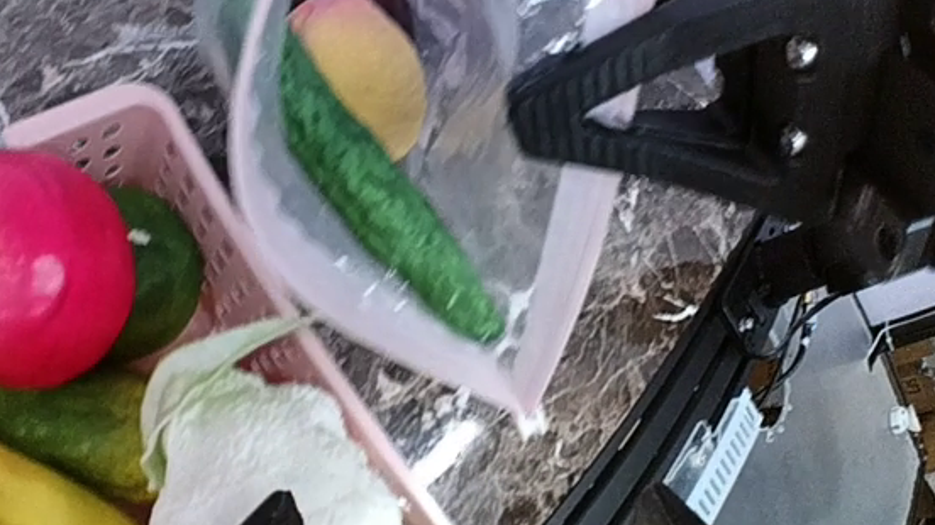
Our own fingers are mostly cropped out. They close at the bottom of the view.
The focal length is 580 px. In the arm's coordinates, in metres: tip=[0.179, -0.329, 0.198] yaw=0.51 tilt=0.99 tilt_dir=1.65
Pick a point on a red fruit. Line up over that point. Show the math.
Red fruit: pixel (33, 271)
Spot straight below the gripper: (332, 499)
Offset right in the picture ≈ -0.090 m
Offset up in the picture ≈ 0.049 m
Picture right, in the arm's axes = (cos(yaw), sin(yaw)) = (cos(0.51), sin(0.51)) = (0.873, 0.488)
Picture up, in the arm's axes = (-sin(yaw), cos(yaw)) = (-0.488, 0.873)
Move = offset right * picture right + offset up * picture up = -0.090 * (0.873, 0.488) + 0.049 * (-0.488, 0.873) = (-0.102, -0.001) m
Target = tip + move = (0.179, -0.329) + (-0.102, -0.001) = (0.077, -0.330) m
Distance to move = sqrt((-0.102)^2 + (-0.001)^2) = 0.102 m
Lined up already (within 0.02 m)? 0.102 >= 0.02, so no
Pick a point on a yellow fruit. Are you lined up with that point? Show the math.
Yellow fruit: pixel (363, 55)
Spot straight below the gripper: (332, 499)
Offset right in the picture ≈ 0.008 m
Offset up in the picture ≈ 0.173 m
Picture right, in the arm's axes = (cos(yaw), sin(yaw)) = (cos(0.51), sin(0.51)) = (0.873, 0.488)
Picture up, in the arm's axes = (-sin(yaw), cos(yaw)) = (-0.488, 0.873)
Move = offset right * picture right + offset up * picture up = 0.008 * (0.873, 0.488) + 0.173 * (-0.488, 0.873) = (-0.077, 0.155) m
Target = tip + move = (0.179, -0.329) + (-0.077, 0.155) = (0.102, -0.174) m
Distance to move = sqrt((-0.077)^2 + 0.155^2) = 0.173 m
Lined up (within 0.02 m)? 0.173 >= 0.02, so no
